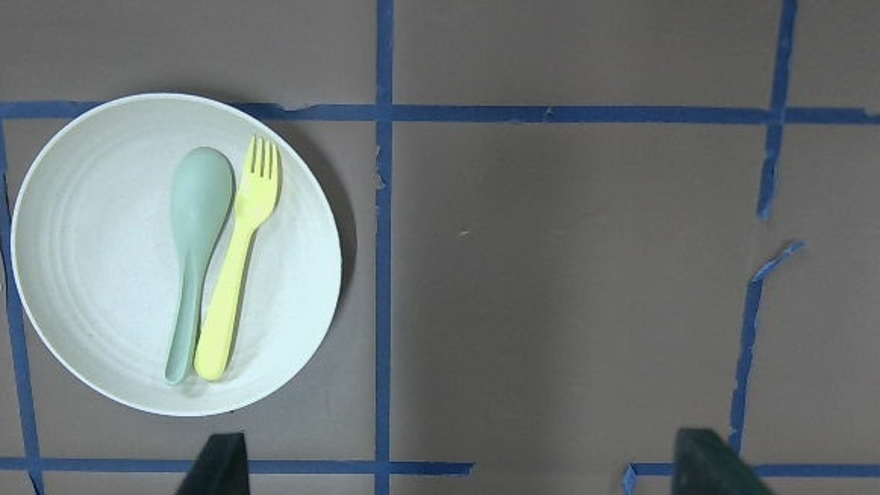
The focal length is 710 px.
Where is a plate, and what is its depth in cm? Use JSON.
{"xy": [93, 265], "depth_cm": 44.8}
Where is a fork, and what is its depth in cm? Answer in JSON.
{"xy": [237, 282], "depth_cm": 44.3}
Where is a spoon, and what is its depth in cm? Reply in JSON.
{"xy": [193, 249], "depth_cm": 43.6}
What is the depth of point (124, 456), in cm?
48.3
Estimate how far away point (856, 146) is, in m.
0.433
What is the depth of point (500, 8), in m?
0.413
